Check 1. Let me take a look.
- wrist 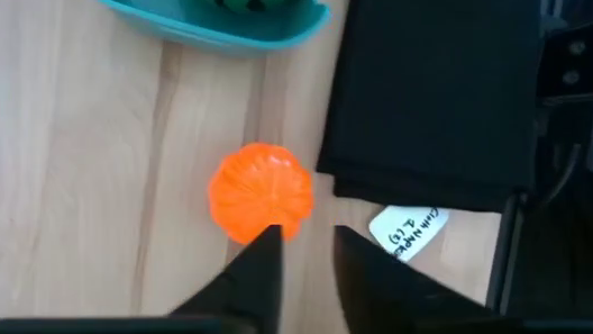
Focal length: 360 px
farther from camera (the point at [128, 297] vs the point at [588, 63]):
The point at [588, 63].
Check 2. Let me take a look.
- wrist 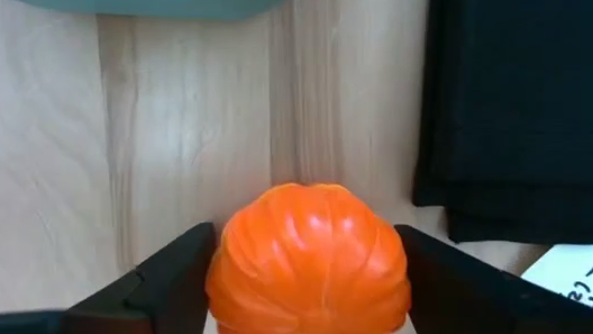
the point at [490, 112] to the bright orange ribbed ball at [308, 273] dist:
2.5 inches.
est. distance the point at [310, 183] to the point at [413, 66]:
1.7 inches.
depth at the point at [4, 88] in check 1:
6.3 inches.
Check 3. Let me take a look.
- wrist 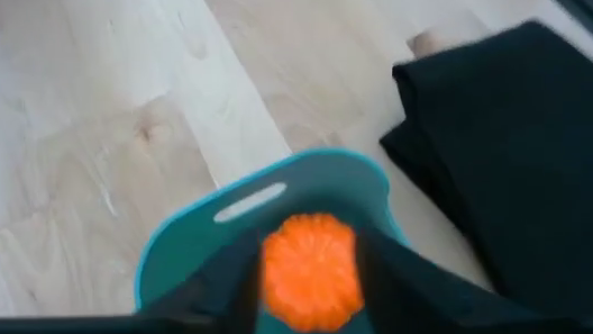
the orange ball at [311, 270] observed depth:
5.6 inches.
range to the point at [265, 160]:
8.2 inches.
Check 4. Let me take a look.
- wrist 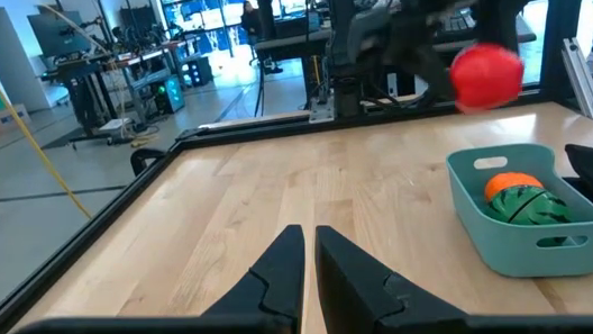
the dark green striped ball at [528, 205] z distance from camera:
12.4 inches.
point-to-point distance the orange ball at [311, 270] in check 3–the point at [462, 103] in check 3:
4.3 inches.
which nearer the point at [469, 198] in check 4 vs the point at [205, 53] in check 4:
The point at [469, 198] in check 4.
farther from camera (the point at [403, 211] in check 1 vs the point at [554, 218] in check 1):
The point at [554, 218] in check 1.
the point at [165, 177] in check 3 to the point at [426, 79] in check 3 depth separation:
1.2 inches.
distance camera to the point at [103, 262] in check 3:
7.6 inches.
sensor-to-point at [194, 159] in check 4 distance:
28.9 inches.
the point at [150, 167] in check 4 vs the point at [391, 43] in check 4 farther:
The point at [150, 167] in check 4.
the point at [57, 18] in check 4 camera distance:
165.3 inches.
